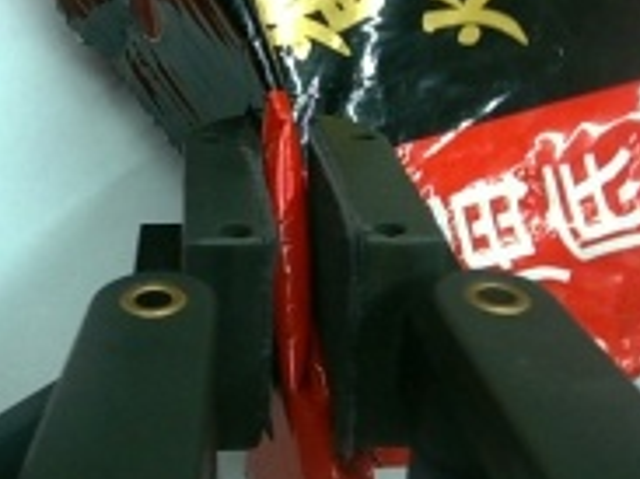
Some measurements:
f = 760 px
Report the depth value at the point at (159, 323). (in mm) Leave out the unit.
64
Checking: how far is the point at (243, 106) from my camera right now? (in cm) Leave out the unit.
9.9
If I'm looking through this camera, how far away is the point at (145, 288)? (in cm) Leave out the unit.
6.9
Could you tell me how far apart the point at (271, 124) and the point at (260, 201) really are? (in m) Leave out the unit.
0.015
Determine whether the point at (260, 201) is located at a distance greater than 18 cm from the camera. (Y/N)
N
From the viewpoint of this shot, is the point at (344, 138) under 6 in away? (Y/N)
Y
